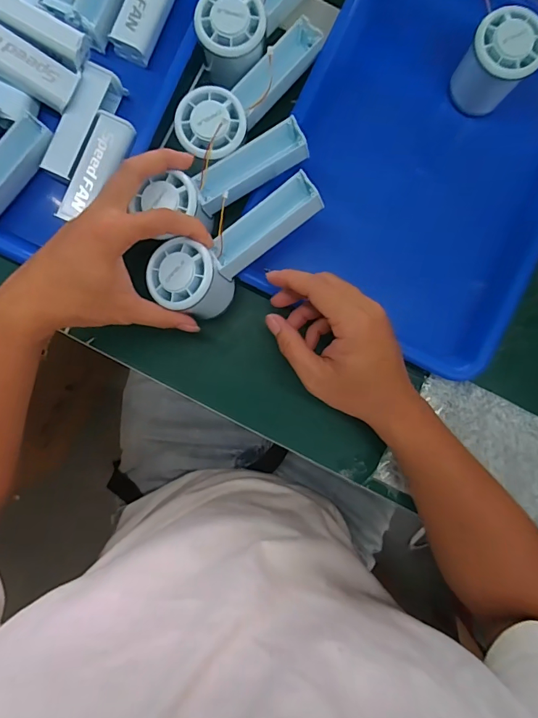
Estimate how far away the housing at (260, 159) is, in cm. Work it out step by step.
Endpoints: (199, 198), (304, 135)
Real size ≈ 10.0 cm
Apparent size = √((304 − 199)² + (198 − 135)²) = 122 px
Focal length ≈ 410 px
Distance = focal length × real size ÷ apparent size = 410 × 10.0 ÷ 122 = 33.6 cm
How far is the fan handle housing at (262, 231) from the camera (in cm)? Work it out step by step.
Endpoints: (218, 266), (317, 189)
Real size ≈ 10.2 cm
Apparent size = √((317 − 218)² + (266 − 189)²) = 125 px
Distance = focal length × real size ÷ apparent size = 410 × 10.2 ÷ 125 = 33.5 cm
